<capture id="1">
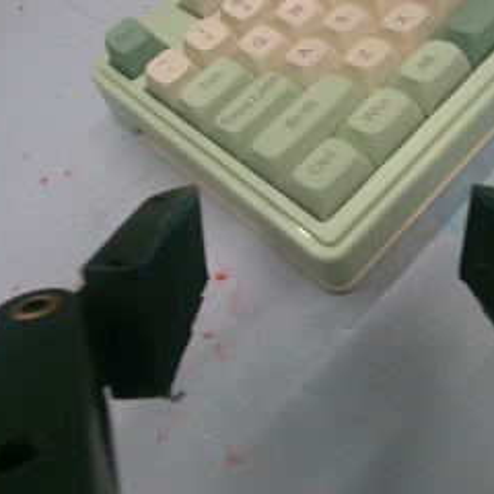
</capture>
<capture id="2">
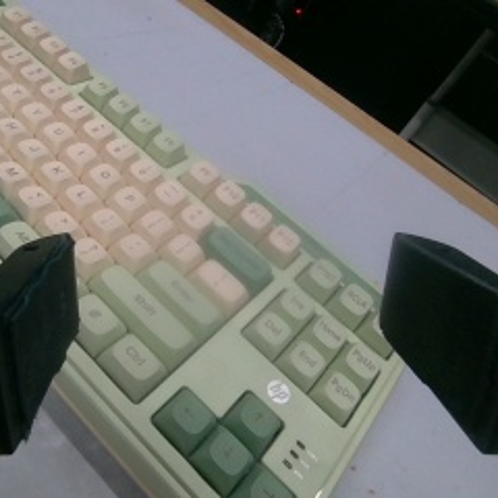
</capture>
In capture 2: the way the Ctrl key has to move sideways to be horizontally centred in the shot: right.
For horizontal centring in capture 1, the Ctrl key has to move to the left.
